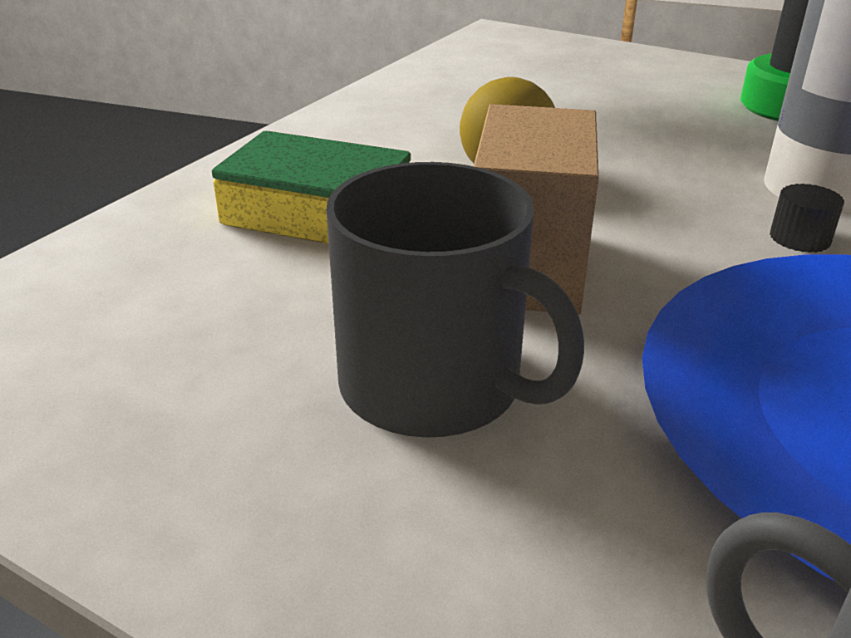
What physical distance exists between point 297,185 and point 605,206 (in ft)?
0.66

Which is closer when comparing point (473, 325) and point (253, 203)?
point (473, 325)

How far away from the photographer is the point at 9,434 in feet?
1.19

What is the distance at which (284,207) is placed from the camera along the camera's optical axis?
1.627 ft

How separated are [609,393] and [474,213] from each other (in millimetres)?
104

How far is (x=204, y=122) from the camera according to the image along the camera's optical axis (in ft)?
10.50

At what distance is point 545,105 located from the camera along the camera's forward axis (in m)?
0.54

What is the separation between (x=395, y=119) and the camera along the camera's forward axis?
670mm

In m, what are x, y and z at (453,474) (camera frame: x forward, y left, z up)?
(0.344, -0.011, -0.064)

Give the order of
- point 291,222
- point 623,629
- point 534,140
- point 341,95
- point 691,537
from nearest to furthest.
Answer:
1. point 623,629
2. point 691,537
3. point 534,140
4. point 291,222
5. point 341,95

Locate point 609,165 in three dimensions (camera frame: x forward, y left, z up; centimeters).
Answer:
(59.8, -13.1, 10.9)

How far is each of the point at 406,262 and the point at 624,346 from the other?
152mm

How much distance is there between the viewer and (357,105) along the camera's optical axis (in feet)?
2.28

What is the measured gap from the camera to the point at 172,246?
0.50m

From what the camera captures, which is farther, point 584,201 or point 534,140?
point 534,140

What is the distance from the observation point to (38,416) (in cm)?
37.2

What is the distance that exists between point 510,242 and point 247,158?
24.8 cm
